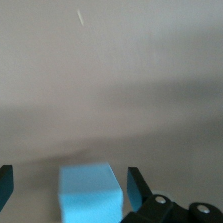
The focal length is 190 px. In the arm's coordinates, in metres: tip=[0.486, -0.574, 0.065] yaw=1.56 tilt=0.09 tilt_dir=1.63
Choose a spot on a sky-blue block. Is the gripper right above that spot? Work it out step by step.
Sky-blue block: at (90, 193)
Going straight down, the gripper lands at: (69, 153)
Gap right in the picture ~ 0.017 m
Gap up in the picture ~ -0.018 m
Picture right, in the arm's axes = (cos(yaw), sin(yaw)) = (cos(1.56), sin(1.56)) = (0.011, 1.000)
Picture up, in the arm's axes = (-sin(yaw), cos(yaw)) = (-1.000, 0.011)
Move = gap right * picture right + gap up * picture up = 0.017 * (0.011, 1.000) + (-0.018) * (-1.000, 0.011) = (0.018, 0.017) m
New position = tip + move = (0.486, -0.574) + (0.018, 0.017) = (0.504, -0.557) m
Length of the move = sqrt(0.018**2 + 0.017**2) = 0.025 m
Lined up (within 0.02 m)? 0.025 >= 0.02, so no
